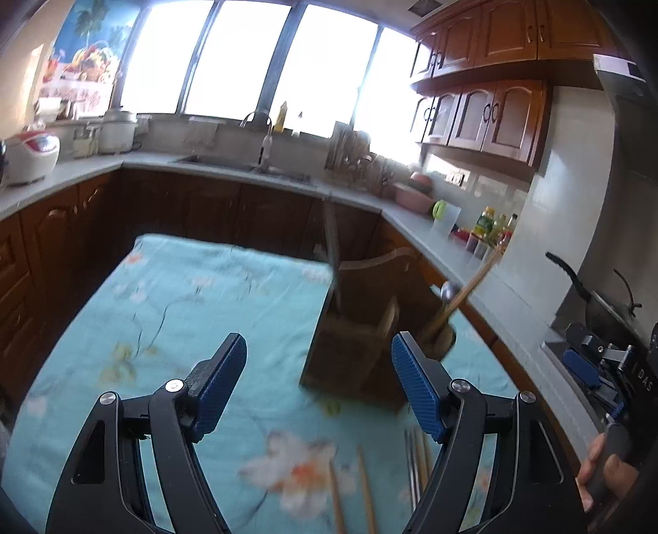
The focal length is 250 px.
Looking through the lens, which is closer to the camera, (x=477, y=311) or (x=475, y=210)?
(x=477, y=311)

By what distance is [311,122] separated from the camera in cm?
162.9

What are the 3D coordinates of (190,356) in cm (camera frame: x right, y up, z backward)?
(-16.0, -10.9, -27.8)

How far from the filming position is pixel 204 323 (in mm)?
337

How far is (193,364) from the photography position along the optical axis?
27.0 cm

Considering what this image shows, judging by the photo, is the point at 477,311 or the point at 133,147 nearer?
the point at 477,311

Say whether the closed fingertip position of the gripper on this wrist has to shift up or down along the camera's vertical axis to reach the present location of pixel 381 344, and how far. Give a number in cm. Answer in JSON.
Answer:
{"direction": "down", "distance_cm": 4.1}

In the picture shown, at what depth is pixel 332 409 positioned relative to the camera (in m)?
0.274

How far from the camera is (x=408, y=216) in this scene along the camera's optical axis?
1311 mm

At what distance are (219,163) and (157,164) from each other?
457mm

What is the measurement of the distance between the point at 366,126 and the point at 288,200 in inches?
40.87

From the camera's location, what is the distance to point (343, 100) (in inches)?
62.45

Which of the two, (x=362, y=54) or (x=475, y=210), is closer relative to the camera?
(x=475, y=210)

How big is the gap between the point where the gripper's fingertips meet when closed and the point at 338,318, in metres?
0.120

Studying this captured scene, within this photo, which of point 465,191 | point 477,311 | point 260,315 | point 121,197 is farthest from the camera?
point 465,191

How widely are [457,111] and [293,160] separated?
1.102 m

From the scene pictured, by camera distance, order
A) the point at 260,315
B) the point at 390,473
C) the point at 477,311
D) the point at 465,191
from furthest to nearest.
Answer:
the point at 465,191 → the point at 477,311 → the point at 260,315 → the point at 390,473

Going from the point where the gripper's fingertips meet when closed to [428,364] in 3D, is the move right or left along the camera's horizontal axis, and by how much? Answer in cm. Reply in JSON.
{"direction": "right", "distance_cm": 4.4}

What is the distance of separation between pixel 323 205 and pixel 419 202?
0.697m

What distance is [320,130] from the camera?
166.6 cm

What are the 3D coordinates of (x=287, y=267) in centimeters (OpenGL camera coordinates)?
(-6.4, 0.5, -54.7)

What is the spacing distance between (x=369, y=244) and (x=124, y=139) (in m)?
1.679

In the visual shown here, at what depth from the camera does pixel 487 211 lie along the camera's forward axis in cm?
107.9

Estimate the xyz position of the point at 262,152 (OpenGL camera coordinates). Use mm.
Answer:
(-333, 725, -1422)

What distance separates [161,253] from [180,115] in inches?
61.86

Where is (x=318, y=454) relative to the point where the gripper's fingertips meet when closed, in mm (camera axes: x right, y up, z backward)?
(2, -158, -85)

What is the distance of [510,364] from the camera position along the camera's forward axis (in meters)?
0.419
